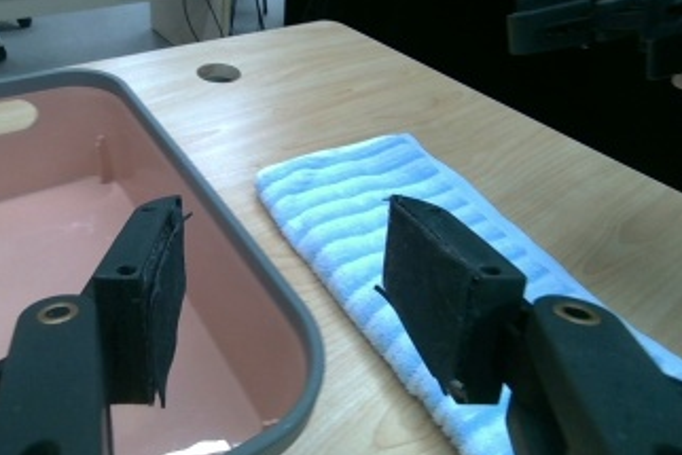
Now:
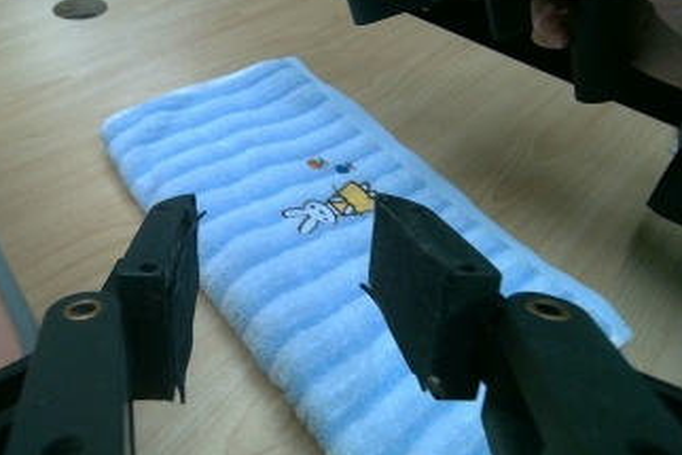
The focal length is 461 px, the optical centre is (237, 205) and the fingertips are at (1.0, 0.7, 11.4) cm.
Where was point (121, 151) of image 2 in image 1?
[275, 197]
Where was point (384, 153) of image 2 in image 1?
[488, 222]
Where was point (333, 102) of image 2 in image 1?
[443, 175]
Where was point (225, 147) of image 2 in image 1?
[358, 203]
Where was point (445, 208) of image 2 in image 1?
[544, 274]
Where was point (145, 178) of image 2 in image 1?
[295, 221]
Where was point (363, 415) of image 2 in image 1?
[490, 422]
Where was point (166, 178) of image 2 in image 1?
[313, 223]
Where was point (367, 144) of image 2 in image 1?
[473, 214]
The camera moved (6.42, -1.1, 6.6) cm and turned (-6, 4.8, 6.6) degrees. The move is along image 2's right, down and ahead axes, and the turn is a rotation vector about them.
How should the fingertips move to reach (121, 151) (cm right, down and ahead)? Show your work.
Match in image 1: (275, 197)
Lens distortion: small
Without the rotation = (275, 197) rotated by (6, -4.8, -6.6) degrees = (233, 147)
Disparity in x = 233 - 121 = 112 px
Pixels from centre = 233 - 237 = -4 px
Depth = (focal length × move right - pixels from centre × move ahead) / disparity = (461 × 6.42 - (-4) × 6.6) / 112 = (2959.62 - (-26.4)) / 112 = 2986.02 / 112 = 26.7 cm
Right of the camera = (x - centre x) × depth / focal length = (121 - 237) × 26.7 / 461 = -6.7 cm
Down from the camera = (y - centre y) × depth / focal length = (151 - 205) × 26.7 / 461 = -3.1 cm
From the fingertips = (right, down, depth) - fingertips = (-6.7, -3.1, 26.7) - (1.0, 0.7, 11.4) = (-7.7, -3.8, 15.3) cm
Between the fingers? no
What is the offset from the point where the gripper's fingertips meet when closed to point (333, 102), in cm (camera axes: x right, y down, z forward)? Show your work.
Match in image 1: (443, 175)
Lens distortion: small
Without the rotation = (443, 175) rotated by (6, -4.8, -6.6) degrees = (394, 107)
Disparity in x = 394 - 333 = 61 px
Pixels from centre = 394 - 237 = 157 px
Depth = (focal length × move right - pixels from centre × move ahead) / disparity = (461 × 6.42 - 157 × 6.6) / 61 = (2959.62 - 1036.2) / 61 = 1923.42 / 61 = 31.5 cm
Right of the camera = (x - centre x) × depth / focal length = (333 - 237) × 31.5 / 461 = 6.6 cm
Down from the camera = (y - centre y) × depth / focal length = (102 - 205) × 31.5 / 461 = -7.0 cm
From the fingertips = (right, down, depth) - fingertips = (6.6, -7.0, 31.5) - (1.0, 0.7, 11.4) = (5.6, -7.7, 20.1) cm
Between the fingers? no
